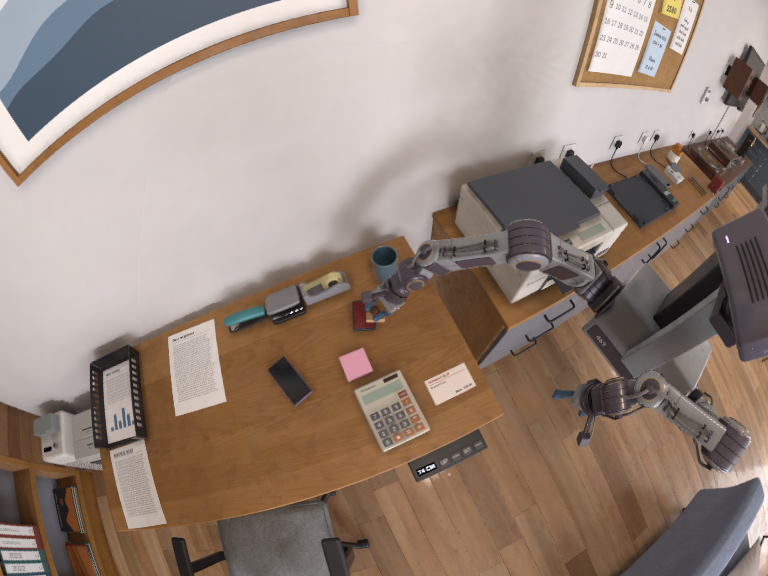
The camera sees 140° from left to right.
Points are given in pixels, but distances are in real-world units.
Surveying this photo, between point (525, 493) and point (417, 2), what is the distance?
1.916m

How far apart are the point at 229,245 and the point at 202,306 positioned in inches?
12.60

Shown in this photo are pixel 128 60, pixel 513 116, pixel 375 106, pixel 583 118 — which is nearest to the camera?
pixel 128 60

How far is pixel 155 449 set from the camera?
743mm

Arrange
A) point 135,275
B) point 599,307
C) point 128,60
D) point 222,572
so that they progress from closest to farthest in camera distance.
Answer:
point 128,60 < point 599,307 < point 135,275 < point 222,572

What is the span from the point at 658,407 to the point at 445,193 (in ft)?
3.014

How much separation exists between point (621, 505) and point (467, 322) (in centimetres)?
147.1

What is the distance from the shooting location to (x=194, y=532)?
114.4cm

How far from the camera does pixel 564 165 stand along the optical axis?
0.929 meters

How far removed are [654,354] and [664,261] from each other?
88.24 inches

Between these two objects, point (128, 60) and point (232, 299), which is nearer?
point (128, 60)

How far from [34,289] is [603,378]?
2.608 m

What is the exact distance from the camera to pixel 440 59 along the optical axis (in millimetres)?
616

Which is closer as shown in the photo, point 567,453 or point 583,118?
point 583,118

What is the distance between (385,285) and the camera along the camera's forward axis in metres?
0.750

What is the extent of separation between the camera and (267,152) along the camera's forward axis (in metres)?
0.665

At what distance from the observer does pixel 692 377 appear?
42.7cm

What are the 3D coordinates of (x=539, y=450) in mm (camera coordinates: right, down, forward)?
(802, 838, 1331)

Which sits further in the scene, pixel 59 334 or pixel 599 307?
pixel 59 334

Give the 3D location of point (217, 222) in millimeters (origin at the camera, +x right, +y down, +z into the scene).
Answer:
(-454, -179, 761)

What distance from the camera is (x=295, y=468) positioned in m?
0.735

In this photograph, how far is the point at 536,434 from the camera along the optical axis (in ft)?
4.509

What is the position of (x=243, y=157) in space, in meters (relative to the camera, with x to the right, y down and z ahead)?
(-0.331, -0.308, 0.645)
